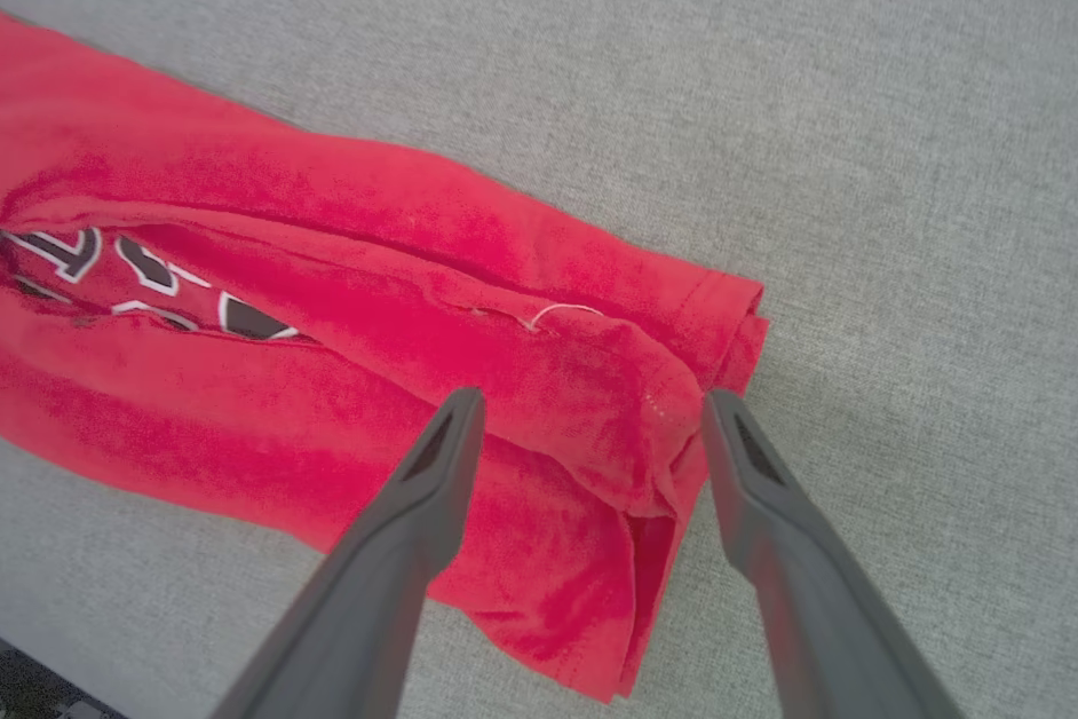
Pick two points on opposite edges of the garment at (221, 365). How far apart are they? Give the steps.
Actual span: about 12.9 cm
Edge pixels: (168, 500), (315, 133)
Span in pixels = sqrt((315 - 168)^2 + (500 - 133)^2) = 395 px
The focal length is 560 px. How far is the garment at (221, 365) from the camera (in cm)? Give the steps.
Depth = focal length * actual span / span in pixels = 560 * 12.9 / 395 = 18.3 cm
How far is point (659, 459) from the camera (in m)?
0.150
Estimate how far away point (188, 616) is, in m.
0.196
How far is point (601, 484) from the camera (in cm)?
15.3
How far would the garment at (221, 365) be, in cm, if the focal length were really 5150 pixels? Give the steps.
Depth = focal length * actual span / span in pixels = 5150 * 12.9 / 395 = 168.2 cm
